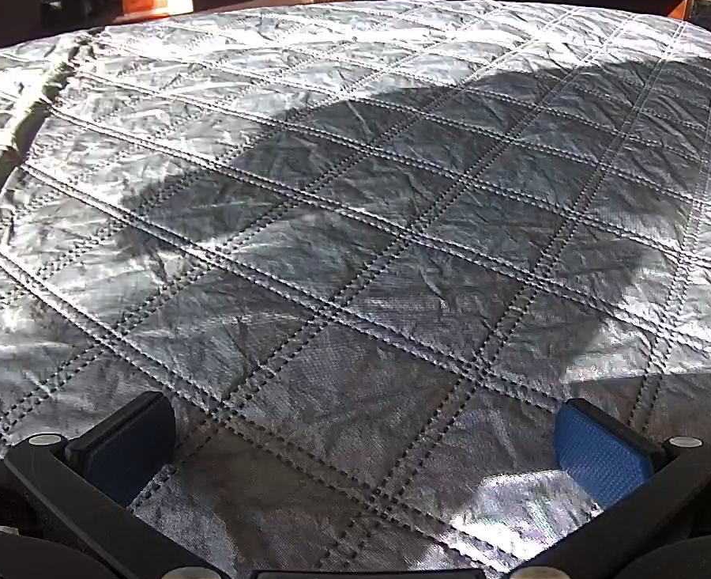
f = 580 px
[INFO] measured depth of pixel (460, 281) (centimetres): 20.0
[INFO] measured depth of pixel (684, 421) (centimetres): 15.2
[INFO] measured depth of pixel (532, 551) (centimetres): 12.5
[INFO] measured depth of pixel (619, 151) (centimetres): 27.9
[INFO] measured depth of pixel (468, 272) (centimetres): 20.3
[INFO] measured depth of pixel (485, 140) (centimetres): 28.2
